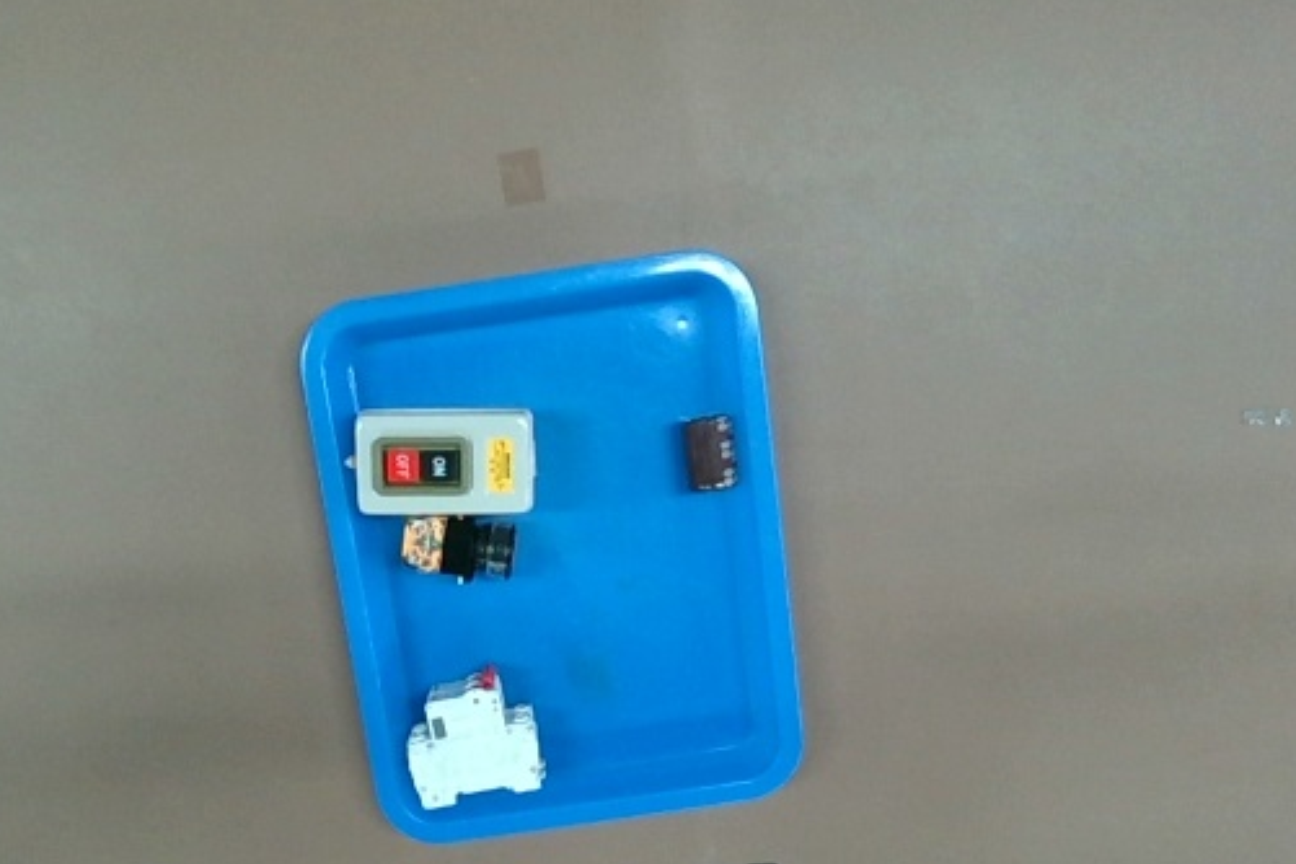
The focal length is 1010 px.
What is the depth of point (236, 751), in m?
0.65
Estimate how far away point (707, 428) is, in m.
0.58
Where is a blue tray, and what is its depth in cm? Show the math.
Position in the image: (637, 624)
Endpoints: (520, 278), (599, 821)
Apparent size = sqrt((599 - 520)^2 + (821 - 278)^2) = 549 px
Real size ≈ 33.0 cm
Depth = focal length * real size / apparent size = 1010 * 33.0 / 549 = 60.7 cm
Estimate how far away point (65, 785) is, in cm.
64.8
